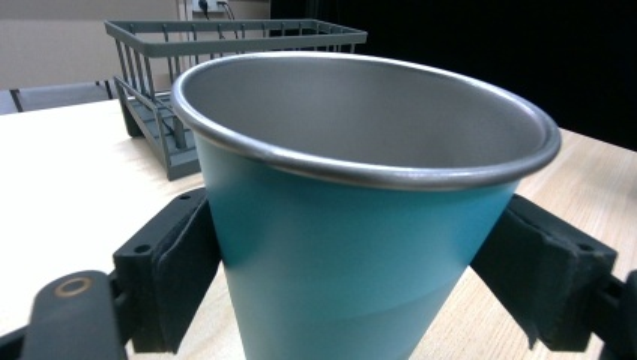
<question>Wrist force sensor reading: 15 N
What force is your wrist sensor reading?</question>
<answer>My wrist force sensor reads 15 N.</answer>
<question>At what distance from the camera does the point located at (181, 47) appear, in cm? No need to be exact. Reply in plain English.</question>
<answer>22 centimeters from the camera.</answer>
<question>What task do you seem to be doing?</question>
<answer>I seem to be grasping a cup.</answer>
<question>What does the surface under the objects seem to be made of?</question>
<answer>Light-coloured wood</answer>
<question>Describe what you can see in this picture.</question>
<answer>A teal cup with a silver rim is between two black gripper fingers over a light wooden table, with a dark grey wire-style basket behind it.</answer>
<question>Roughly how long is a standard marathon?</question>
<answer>About 42 kilometres</answer>
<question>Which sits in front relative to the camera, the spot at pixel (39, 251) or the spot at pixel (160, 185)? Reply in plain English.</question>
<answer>I'd say the spot at pixel (39, 251).</answer>
